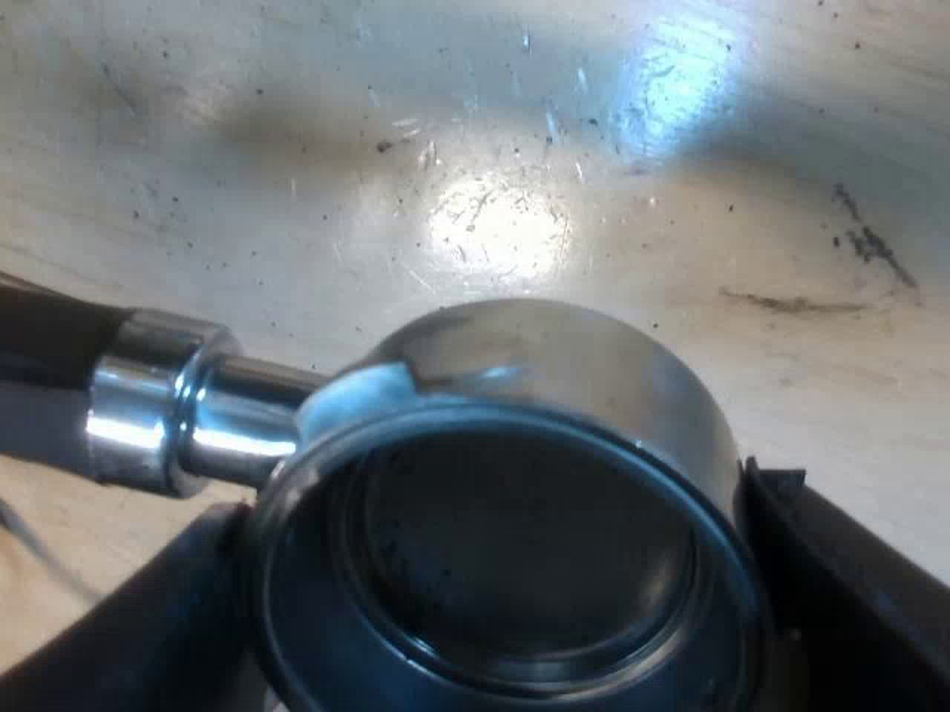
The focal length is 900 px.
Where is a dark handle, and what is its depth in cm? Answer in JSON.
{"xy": [54, 334], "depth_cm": 12.7}
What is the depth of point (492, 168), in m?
0.25
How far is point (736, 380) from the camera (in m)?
0.25
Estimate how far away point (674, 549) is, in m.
0.12
